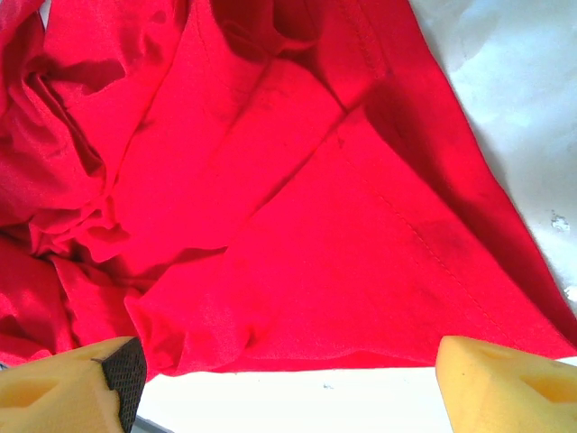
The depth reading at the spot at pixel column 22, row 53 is 21 cm.
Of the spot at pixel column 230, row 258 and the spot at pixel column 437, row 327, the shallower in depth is the spot at pixel column 437, row 327.
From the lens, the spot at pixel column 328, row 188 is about 13 cm away.
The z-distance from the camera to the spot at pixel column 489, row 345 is 8 cm.
